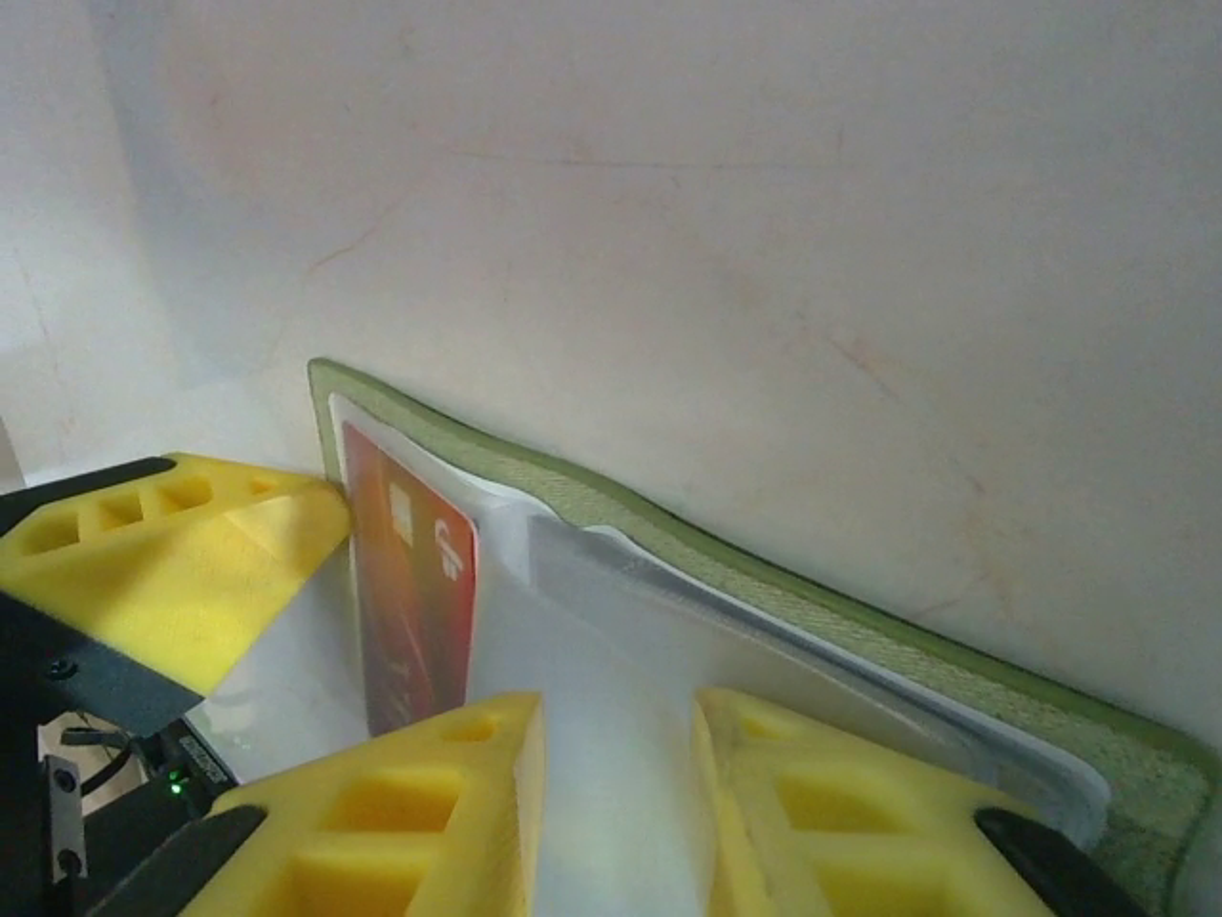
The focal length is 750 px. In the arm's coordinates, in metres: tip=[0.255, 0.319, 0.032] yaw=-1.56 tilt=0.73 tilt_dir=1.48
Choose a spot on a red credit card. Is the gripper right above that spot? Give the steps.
Red credit card: pixel (413, 543)
Where the gripper would land: (689, 670)
Offset right in the picture ≈ -0.066 m
Offset up in the picture ≈ -0.005 m (measured parallel to the ground, though from here the point appears above the landing spot)
Picture right, in the arm's axes = (cos(yaw), sin(yaw)) = (cos(-1.56), sin(-1.56)) = (0.011, -1.000)
Picture up, in the arm's axes = (-sin(yaw), cos(yaw)) = (1.000, 0.011)
Move = offset right × picture right + offset up × picture up = -0.066 × (0.011, -1.000) + (-0.005) × (1.000, 0.011) = (-0.006, 0.066) m
Target = tip + move = (0.255, 0.319) + (-0.006, 0.066) = (0.249, 0.385) m
Distance to move = √((-0.006)² + 0.066²) = 0.066 m
Lined up (within 0.02 m)? 0.066 ≥ 0.02, so no
